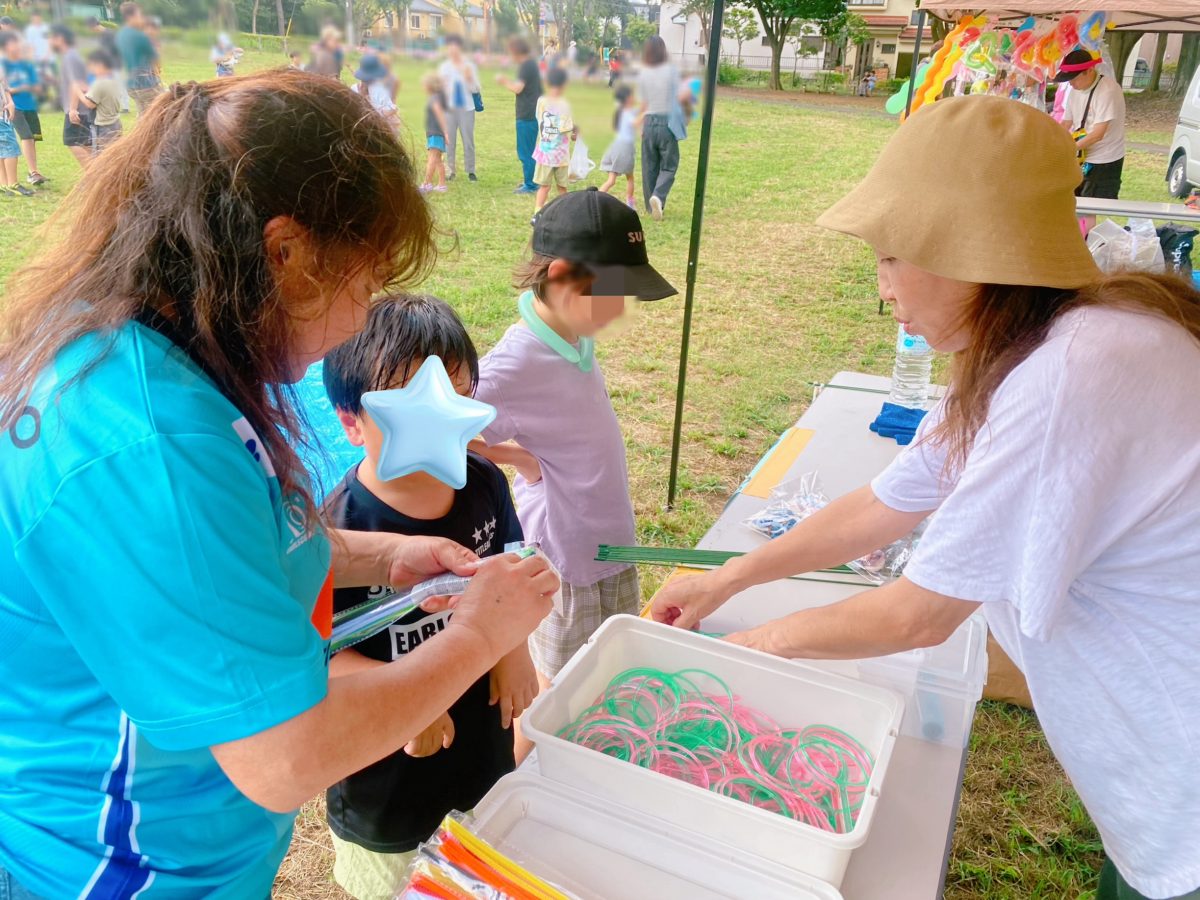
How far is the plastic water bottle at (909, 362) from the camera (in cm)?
305.1
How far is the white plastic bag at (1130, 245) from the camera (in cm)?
353.9
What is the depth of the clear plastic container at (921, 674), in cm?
131.7
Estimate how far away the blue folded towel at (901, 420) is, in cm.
265.2
